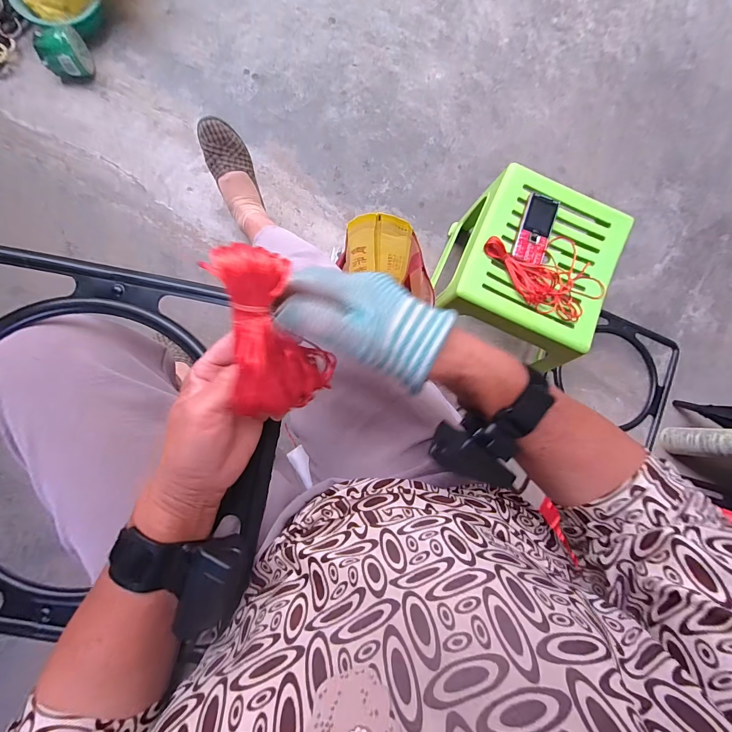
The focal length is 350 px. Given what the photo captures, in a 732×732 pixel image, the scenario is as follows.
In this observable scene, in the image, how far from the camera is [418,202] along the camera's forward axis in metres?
0.89

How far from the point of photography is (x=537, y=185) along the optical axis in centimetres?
62.0

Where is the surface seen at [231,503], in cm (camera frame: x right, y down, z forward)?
(-12.0, 12.3, 31.1)

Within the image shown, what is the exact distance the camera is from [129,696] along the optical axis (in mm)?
241

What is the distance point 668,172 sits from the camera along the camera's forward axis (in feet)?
2.92

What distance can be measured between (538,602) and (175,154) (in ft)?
3.55

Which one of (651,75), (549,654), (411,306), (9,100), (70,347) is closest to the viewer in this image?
(549,654)

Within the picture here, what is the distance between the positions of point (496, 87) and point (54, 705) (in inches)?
50.85

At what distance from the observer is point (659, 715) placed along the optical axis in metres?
0.16

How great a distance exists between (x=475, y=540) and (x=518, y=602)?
53 millimetres

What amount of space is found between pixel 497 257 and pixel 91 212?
3.030 feet

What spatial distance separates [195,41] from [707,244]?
139.9 centimetres

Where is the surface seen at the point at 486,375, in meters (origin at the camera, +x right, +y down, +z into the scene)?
(0.081, 0.006, 0.235)

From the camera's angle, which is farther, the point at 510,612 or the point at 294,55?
the point at 294,55

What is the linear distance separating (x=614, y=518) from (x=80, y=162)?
1203 mm

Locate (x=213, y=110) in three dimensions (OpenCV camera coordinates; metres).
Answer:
(-0.384, -0.642, 0.876)

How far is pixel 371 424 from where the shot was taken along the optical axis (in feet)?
1.18

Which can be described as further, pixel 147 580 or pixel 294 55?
pixel 294 55

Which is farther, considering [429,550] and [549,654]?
[429,550]

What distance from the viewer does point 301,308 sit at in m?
0.21

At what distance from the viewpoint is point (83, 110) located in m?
0.85

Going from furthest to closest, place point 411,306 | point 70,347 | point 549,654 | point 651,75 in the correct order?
1. point 651,75
2. point 70,347
3. point 411,306
4. point 549,654

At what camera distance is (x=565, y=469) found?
0.842 feet
